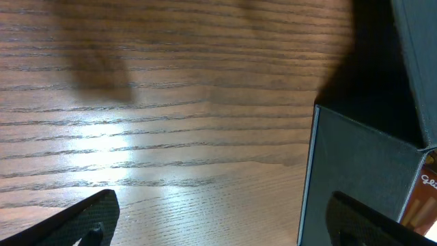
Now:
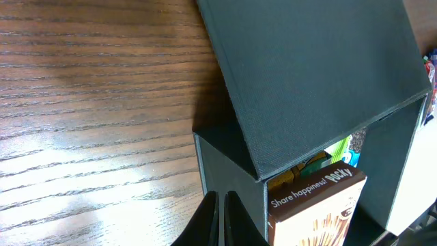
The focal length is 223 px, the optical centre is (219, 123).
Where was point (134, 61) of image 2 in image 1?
[286, 28]
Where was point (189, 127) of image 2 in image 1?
[312, 99]
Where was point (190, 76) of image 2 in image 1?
[326, 48]
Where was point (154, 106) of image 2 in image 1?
[290, 74]
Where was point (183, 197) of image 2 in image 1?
[290, 166]
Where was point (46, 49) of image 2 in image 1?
[225, 10]
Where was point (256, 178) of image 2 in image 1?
[420, 147]
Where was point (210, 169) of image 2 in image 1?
[329, 142]
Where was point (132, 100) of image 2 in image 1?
[275, 66]
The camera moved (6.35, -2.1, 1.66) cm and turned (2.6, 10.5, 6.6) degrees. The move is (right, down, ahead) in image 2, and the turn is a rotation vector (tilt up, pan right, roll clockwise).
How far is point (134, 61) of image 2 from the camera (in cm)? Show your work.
In image 1: (286, 28)
Lens distortion: small
With the camera's turn undone = (286, 28) rotated by (-2.6, -10.5, -6.6) degrees = (233, 38)
Disparity in x = 233 − 134 = 99 px
Pixels from centre = 233 − 219 = 14 px
Depth = (focal length × move right − pixels from centre × move ahead) ÷ disparity = (223 × 6.35 − 14 × 1.66) ÷ 99 = (1416.05 − 23.24) ÷ 99 = 1392.81 ÷ 99 = 14.1 cm
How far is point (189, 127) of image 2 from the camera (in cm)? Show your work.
In image 1: (312, 99)
Lens distortion: small
With the camera's turn undone = (312, 99) rotated by (-2.6, -10.5, -6.6) degrees = (264, 103)
Disparity in x = 264 − 189 = 75 px
Pixels from centre = 264 − 219 = 45 px
Depth = (focal length × move right − pixels from centre × move ahead) ÷ disparity = (223 × 6.35 − 45 × 1.66) ÷ 75 = (1416.05 − 74.7) ÷ 75 = 1341.35 ÷ 75 = 17.9 cm
